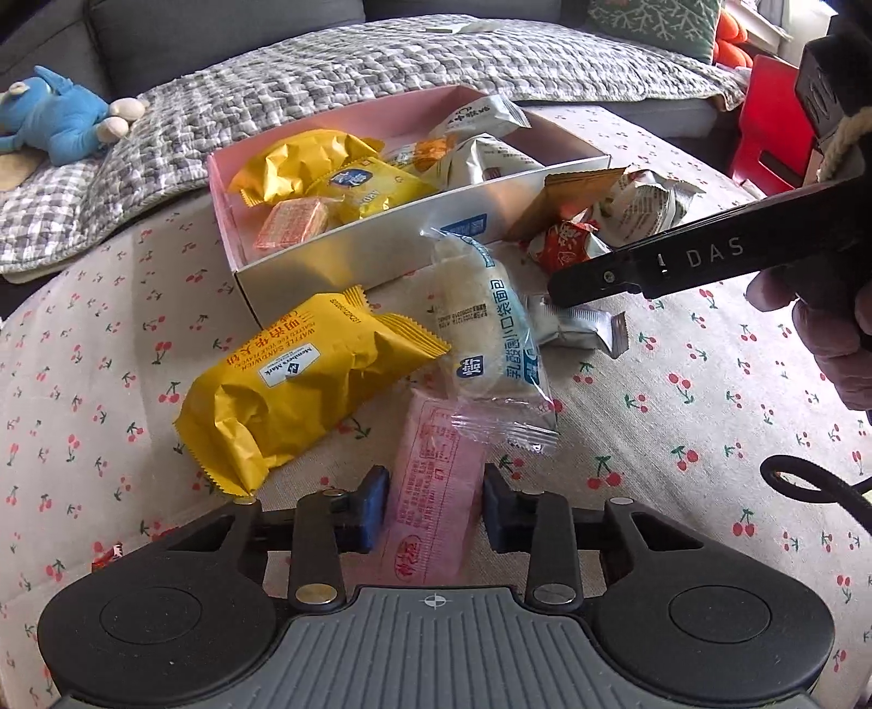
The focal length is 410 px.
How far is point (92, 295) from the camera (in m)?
0.240
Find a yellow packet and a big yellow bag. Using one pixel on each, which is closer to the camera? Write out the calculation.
Yellow packet: pixel (252, 412), depth ≈ 14.5 cm
Big yellow bag: pixel (279, 173), depth ≈ 25.0 cm
Comparison: 14.5 < 25.0
Closer to the camera: yellow packet
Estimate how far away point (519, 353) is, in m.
0.167
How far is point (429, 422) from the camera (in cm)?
13.5
